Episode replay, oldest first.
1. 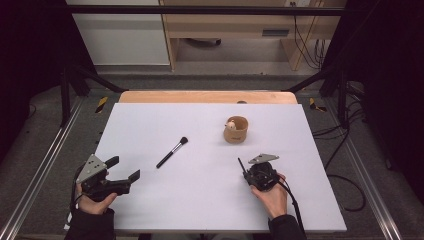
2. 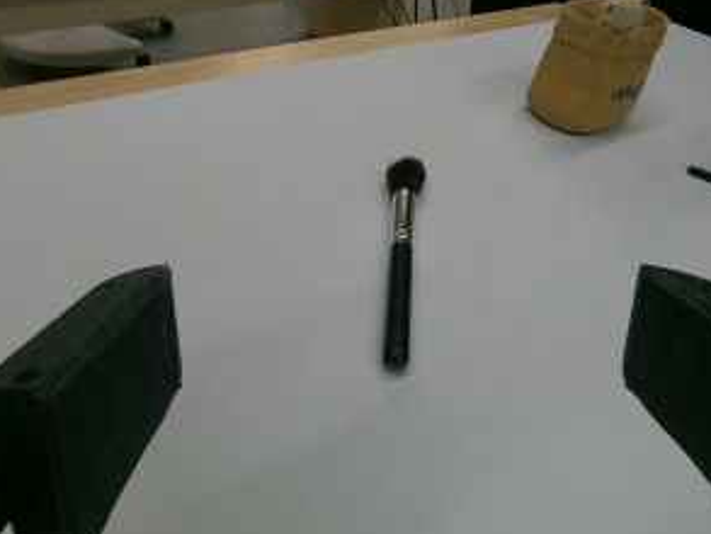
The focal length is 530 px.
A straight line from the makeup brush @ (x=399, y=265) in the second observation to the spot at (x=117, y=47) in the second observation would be 178.3 centimeters long.
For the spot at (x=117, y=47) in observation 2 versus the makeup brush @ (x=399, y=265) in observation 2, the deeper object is the spot at (x=117, y=47) in observation 2.
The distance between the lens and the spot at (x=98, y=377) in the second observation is 7.0 centimeters.
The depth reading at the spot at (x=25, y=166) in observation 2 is 31.6 centimeters.
